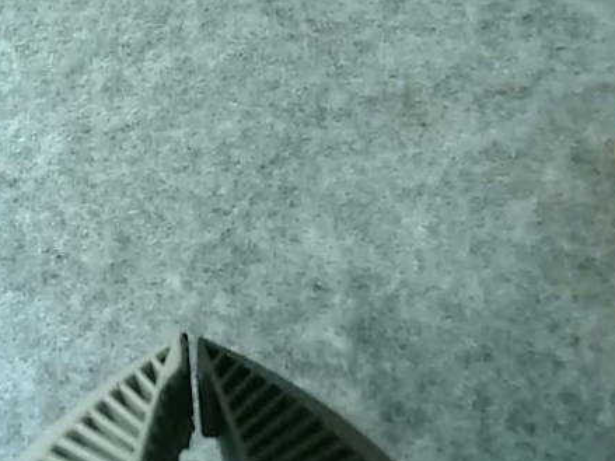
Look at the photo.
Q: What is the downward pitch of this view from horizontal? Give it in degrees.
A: 67
